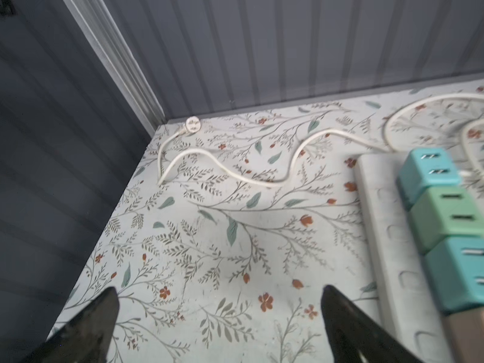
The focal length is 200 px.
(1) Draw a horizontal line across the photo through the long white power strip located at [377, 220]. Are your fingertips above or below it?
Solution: below
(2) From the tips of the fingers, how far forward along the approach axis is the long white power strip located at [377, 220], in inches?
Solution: 4.2
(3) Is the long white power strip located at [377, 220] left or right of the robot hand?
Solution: right
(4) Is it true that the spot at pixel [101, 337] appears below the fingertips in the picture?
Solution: yes
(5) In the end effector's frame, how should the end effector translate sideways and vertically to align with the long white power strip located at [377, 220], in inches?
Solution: right by 6.4, down by 1.6
